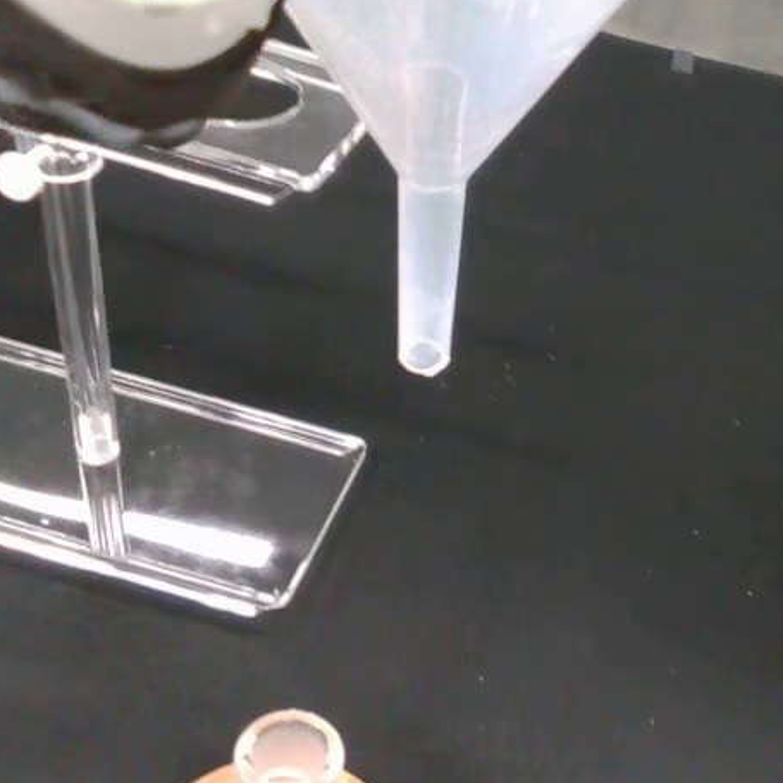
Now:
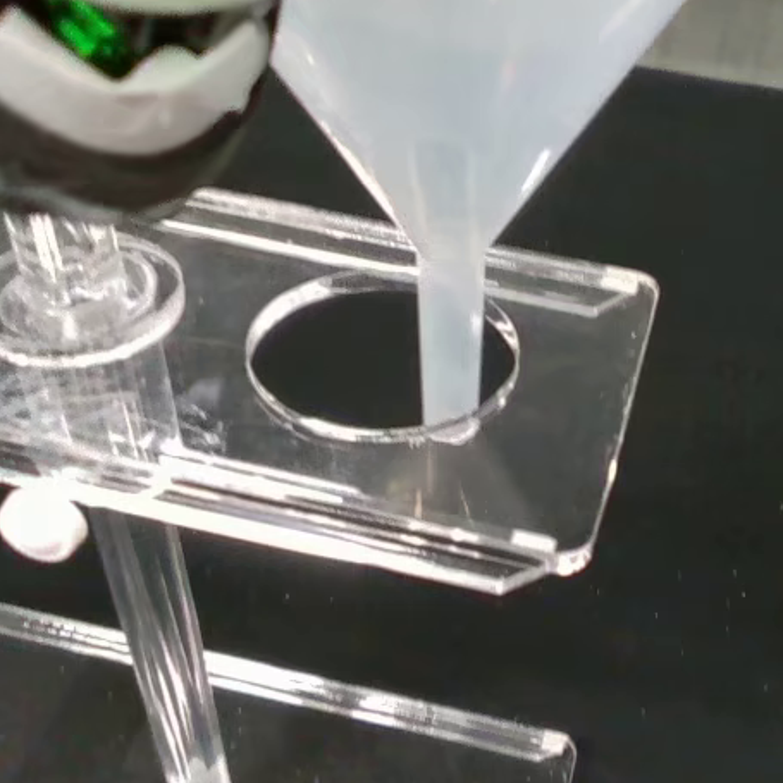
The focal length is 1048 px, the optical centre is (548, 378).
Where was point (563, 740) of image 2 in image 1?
[359, 442]
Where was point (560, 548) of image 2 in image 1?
[302, 179]
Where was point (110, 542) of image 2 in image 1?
[54, 215]
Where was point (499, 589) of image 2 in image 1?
[270, 202]
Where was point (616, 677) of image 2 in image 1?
[406, 415]
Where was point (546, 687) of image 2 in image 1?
[354, 415]
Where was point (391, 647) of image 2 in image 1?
[245, 381]
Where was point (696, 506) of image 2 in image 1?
[489, 322]
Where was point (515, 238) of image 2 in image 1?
hidden
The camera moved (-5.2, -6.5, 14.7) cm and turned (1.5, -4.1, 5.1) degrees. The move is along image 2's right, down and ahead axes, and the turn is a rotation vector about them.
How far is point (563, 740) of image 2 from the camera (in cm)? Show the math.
Same point in image 1: (359, 442)
Lens distortion: small
Without the rotation = (359, 442) rotated by (-1.5, 4.1, -5.1) degrees = (443, 482)
Disparity in y = 482 - 740 = -258 px
Pixels from centre = 482 - 378 = 104 px
Depth = (focal length × move down - pixels from centre × move ahead) / disparity = (1048 × (-6.5) - 104 × 14.7) / (-258) = (-6812 - 1528.8) / (-258) = -8340.8 / (-258) = 32.3 cm
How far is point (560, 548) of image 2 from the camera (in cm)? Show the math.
Same point in image 1: (302, 179)
Lens distortion: small
Without the rotation = (302, 179) rotated by (-1.5, 4.1, -5.1) degrees = (366, 229)
Disparity in y = 229 - 548 = -319 px
Pixels from centre = 229 - 378 = -149 px
Depth = (focal length × move down - pixels from centre × move ahead) / disparity = (1048 × (-6.5) - (-149) × 14.7) / (-319) = (-6812 - (-2190.3)) / (-319) = -4621.7 / (-319) = 14.5 cm
